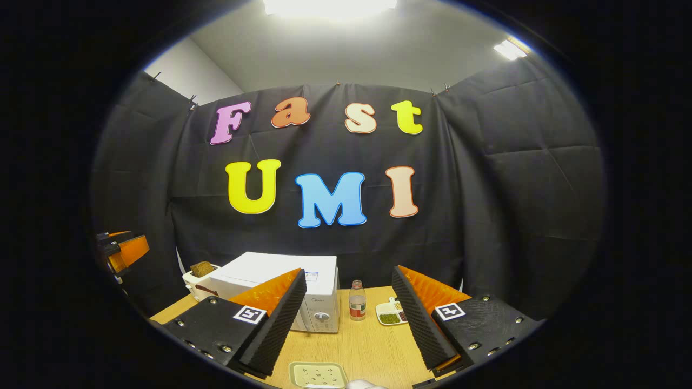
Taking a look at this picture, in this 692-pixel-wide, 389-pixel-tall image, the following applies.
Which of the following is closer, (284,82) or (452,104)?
(452,104)

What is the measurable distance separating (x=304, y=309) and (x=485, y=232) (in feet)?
2.755

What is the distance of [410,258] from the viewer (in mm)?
840

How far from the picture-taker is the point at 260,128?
0.822 meters

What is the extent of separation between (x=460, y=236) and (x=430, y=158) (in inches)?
21.32

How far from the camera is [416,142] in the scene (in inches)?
35.24

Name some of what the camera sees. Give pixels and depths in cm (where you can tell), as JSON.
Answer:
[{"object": "pale square plate", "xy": [318, 374]}, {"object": "microwave", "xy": [271, 270], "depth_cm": 47.5}, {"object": "small bottle", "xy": [357, 306], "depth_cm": 46.6}]

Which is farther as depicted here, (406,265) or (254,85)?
(254,85)

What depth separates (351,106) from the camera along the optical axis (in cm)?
88.4

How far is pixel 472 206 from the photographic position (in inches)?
27.85

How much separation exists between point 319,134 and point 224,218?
0.744 metres

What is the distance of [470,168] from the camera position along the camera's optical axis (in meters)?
0.730

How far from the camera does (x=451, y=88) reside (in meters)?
0.780

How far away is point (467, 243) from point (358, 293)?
2.083ft

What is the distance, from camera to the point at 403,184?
86.8 cm

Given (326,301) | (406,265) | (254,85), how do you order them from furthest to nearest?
(254,85)
(406,265)
(326,301)

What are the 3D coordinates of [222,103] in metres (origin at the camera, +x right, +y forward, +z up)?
(-0.878, 0.799, 0.757)

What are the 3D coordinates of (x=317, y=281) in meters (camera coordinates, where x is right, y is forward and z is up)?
(-0.085, 0.436, -0.268)
